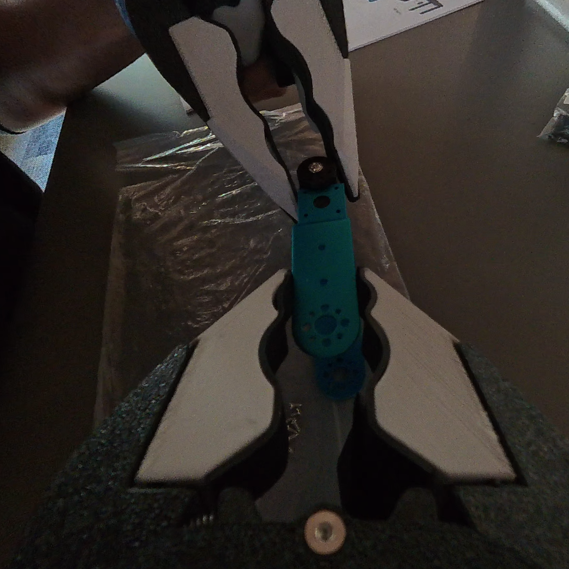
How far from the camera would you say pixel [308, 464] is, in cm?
Somewhere near 15.3 centimetres.
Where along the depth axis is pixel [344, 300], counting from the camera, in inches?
Pixel [344, 300] sits about 5.1 inches away.
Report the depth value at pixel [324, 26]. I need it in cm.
Close to 17.1 centimetres.
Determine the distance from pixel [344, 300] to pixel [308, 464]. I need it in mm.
My estimate is 80 millimetres.
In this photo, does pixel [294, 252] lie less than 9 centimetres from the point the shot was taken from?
no
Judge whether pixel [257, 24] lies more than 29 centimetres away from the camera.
no
